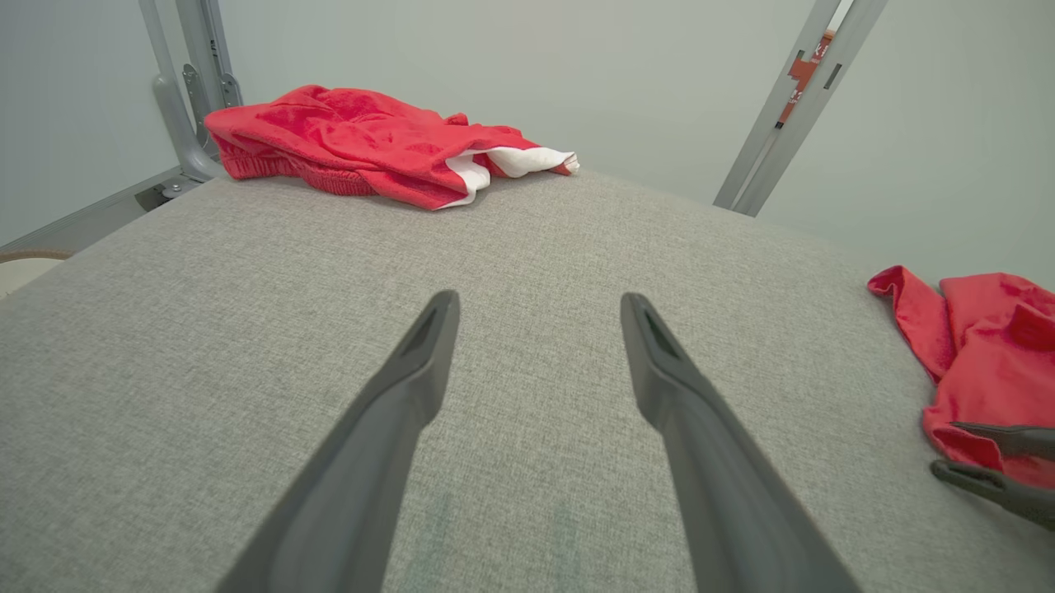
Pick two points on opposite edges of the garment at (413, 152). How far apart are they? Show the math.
Actual size ≈ 25.3 cm
Opposite edges: (205, 119), (532, 171)
Size in the image = √((532 − 205)² + (171 − 119)²) = 331 px
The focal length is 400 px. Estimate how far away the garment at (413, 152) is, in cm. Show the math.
Depth = focal length × actual size ÷ size in the image = 400 × 25.3 ÷ 331 = 30.6 cm
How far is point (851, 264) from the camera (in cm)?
35.8
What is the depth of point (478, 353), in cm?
20.6
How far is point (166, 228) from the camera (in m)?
0.251
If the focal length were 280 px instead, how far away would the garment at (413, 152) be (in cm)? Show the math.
Depth = focal length × actual size ÷ size in the image = 280 × 25.3 ÷ 331 = 21.4 cm
